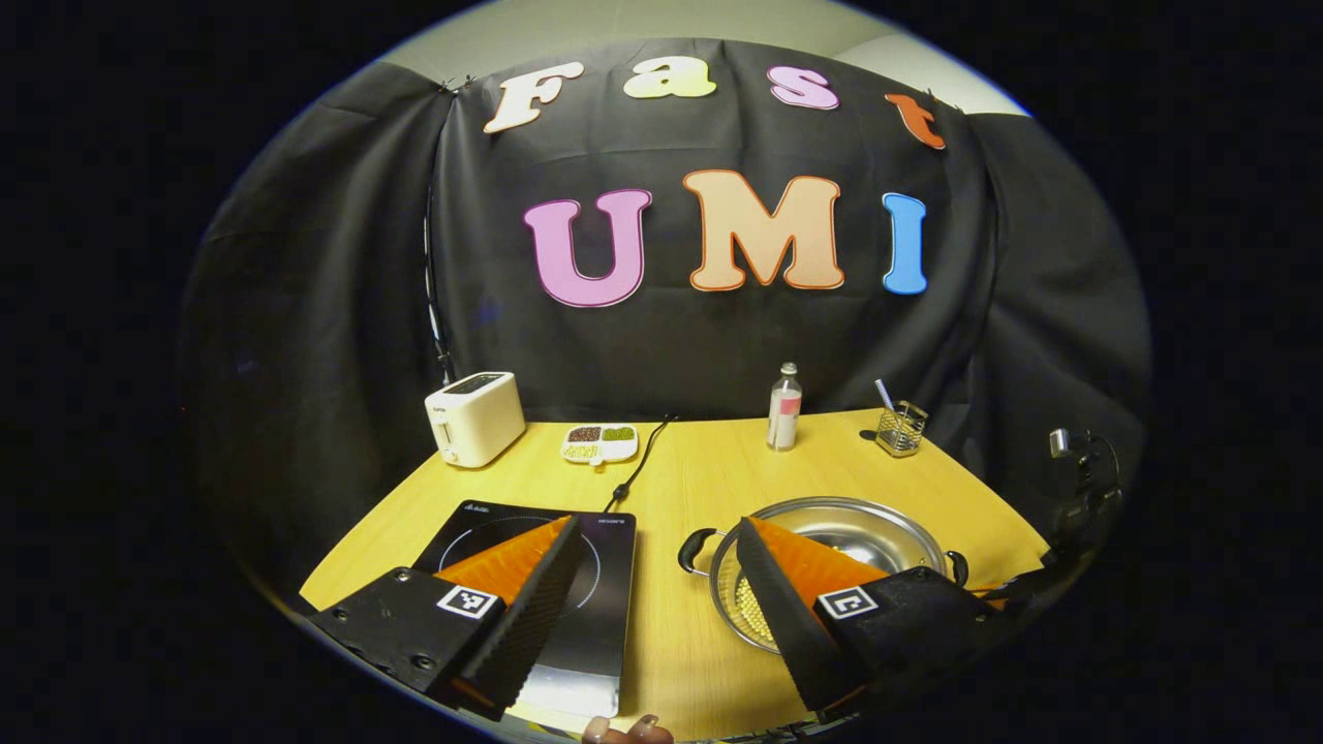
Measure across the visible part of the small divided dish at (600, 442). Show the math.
Actual size ≈ 15.4 cm
Opposite edges: (562, 444), (638, 444)
Size in pixels = 638 − 562 = 76 px
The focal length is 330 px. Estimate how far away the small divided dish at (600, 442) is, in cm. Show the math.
Depth = focal length × actual size ÷ size in pixels = 330 × 15.4 ÷ 76 = 66.9 cm
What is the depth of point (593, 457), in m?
0.59
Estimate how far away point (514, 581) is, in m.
0.08
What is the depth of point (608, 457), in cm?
59.3
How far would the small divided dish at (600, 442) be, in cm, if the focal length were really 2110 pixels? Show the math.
Depth = focal length × actual size ÷ size in pixels = 2110 × 15.4 ÷ 76 = 427.6 cm
